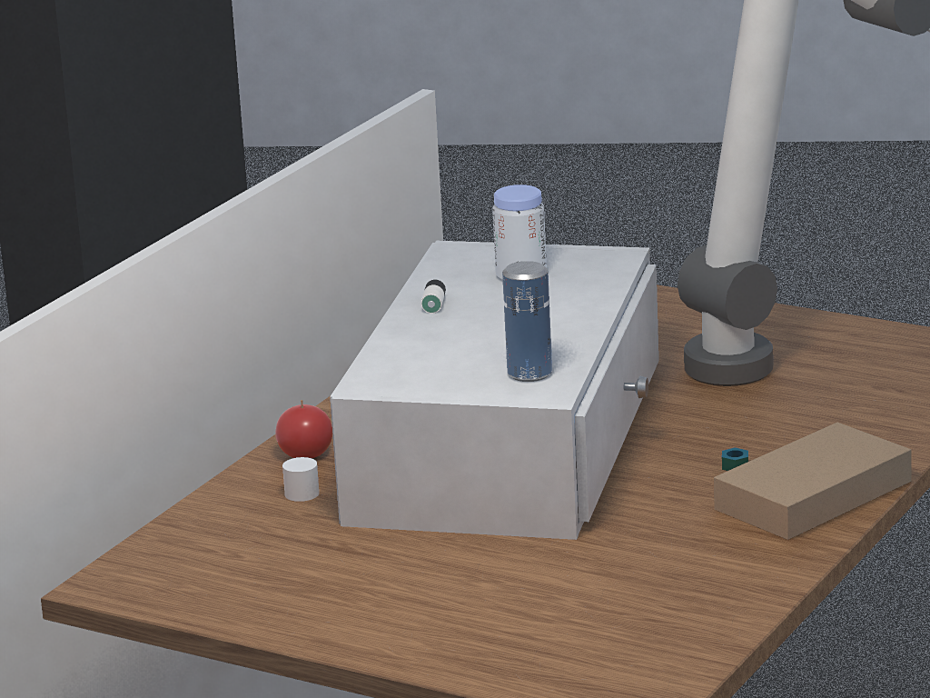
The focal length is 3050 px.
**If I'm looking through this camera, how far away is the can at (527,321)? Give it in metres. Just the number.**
3.54

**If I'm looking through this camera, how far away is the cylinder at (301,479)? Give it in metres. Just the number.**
3.67

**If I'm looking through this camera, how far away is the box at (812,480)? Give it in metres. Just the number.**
3.57

